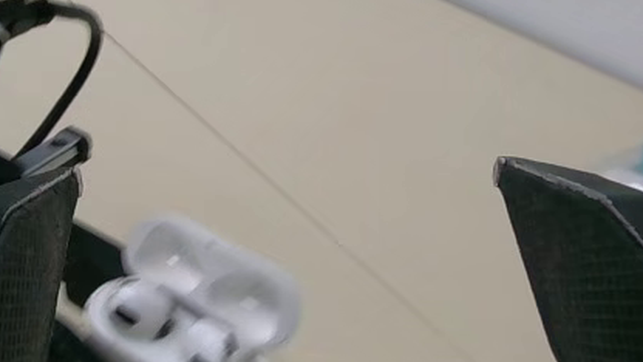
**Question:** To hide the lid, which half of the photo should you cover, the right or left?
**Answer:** left

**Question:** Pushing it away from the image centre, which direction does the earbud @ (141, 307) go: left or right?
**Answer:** left

